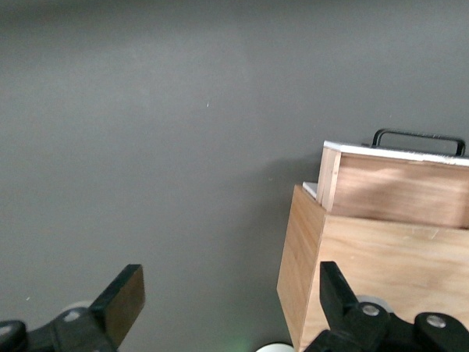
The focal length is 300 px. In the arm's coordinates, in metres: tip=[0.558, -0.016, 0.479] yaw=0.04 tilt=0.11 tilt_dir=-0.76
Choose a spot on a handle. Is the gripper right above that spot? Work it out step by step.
Handle: pixel (377, 139)
Going straight down, the gripper lands at: (230, 159)
Error right in the picture ≈ 0.251 m
Error up in the picture ≈ 0.048 m
Picture right, in the arm's axes = (cos(yaw), sin(yaw)) = (cos(0.04), sin(0.04)) = (0.999, 0.040)
Picture up, in the arm's axes = (-sin(yaw), cos(yaw)) = (-0.040, 0.999)
Move = error right × picture right + error up × picture up = 0.251 × (0.999, 0.040) + 0.048 × (-0.040, 0.999) = (0.249, 0.058) m
Target = tip + move = (0.558, -0.016) + (0.249, 0.058) = (0.807, 0.042) m
Distance to move = √(0.249² + 0.058²) = 0.256 m
Lined up (within 0.02 m)? 0.256 ≥ 0.02, so no
